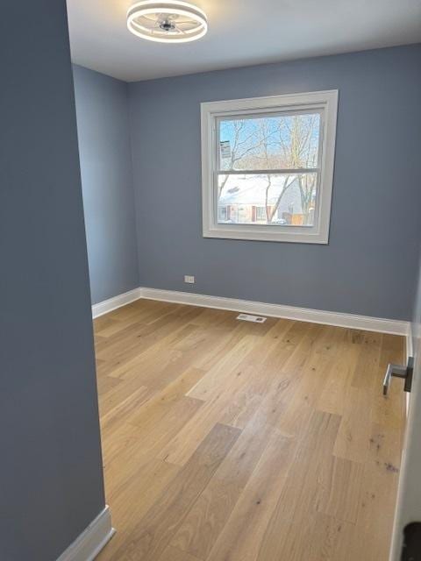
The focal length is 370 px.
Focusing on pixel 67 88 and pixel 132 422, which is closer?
pixel 67 88

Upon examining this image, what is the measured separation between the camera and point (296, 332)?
3.51 metres

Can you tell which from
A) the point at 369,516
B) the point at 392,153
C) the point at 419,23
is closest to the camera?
the point at 369,516

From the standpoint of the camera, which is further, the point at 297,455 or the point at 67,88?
the point at 297,455

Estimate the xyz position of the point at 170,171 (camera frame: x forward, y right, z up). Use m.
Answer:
(4.12, -0.45, 1.22)

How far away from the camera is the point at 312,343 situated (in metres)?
3.27

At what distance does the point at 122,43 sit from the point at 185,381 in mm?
2661

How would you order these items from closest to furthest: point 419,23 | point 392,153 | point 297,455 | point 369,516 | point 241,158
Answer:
1. point 369,516
2. point 297,455
3. point 419,23
4. point 392,153
5. point 241,158

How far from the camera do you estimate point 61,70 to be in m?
1.05

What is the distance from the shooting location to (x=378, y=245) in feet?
11.0

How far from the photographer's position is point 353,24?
2.57 metres

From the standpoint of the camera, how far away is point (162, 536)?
57.9 inches

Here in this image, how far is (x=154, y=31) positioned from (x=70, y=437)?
8.47 ft

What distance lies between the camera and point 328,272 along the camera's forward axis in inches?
142

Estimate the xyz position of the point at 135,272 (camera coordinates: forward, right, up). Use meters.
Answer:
(4.54, -0.92, 0.10)

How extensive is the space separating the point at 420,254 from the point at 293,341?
124cm

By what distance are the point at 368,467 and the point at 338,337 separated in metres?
1.64

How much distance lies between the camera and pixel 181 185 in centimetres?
410

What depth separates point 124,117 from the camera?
161 inches

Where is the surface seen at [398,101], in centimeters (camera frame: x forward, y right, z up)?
(307, 157, 149)

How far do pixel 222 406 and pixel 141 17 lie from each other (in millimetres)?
2566

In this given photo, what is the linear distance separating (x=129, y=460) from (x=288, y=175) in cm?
288

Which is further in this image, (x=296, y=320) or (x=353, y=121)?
(x=296, y=320)
